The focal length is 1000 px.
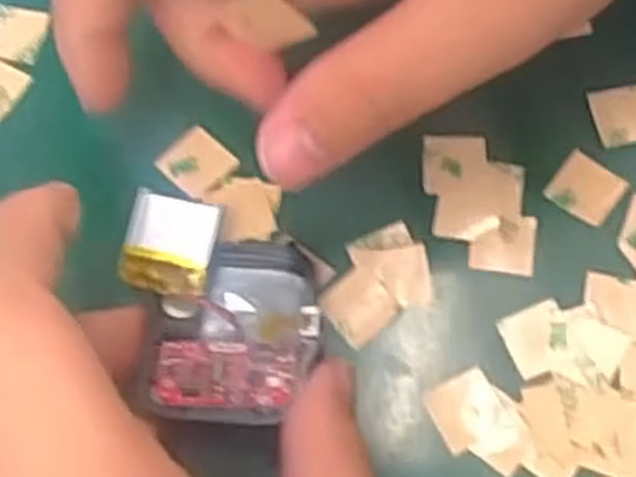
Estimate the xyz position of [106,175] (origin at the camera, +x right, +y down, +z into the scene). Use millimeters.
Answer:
(-55, -16, 263)

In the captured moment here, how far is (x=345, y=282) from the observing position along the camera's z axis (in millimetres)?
234

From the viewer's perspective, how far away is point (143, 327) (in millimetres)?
223

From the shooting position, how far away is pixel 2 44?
264 millimetres

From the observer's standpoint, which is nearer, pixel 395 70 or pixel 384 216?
pixel 395 70

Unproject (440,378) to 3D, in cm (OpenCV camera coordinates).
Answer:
(2.8, 3.2, 22.5)

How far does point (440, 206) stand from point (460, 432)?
5.5 centimetres

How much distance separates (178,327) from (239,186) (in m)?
0.040

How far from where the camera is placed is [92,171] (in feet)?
0.861

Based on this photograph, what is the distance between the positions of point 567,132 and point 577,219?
0.024 metres

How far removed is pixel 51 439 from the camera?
5.83 inches

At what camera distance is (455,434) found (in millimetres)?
221

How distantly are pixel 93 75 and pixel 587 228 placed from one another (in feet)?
0.388

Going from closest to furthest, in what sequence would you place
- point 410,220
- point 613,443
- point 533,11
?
point 533,11 < point 613,443 < point 410,220

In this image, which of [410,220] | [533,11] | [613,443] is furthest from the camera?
[410,220]

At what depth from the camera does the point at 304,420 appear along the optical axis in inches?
8.16

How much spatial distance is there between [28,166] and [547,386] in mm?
140

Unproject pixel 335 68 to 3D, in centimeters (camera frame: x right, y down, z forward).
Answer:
(0.3, -3.3, 19.4)

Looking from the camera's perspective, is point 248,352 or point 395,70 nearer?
point 395,70

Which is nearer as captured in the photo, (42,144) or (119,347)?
(119,347)

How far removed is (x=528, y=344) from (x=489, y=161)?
4.7 centimetres

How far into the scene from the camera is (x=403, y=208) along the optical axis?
0.793 feet

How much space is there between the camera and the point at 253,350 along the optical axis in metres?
0.221
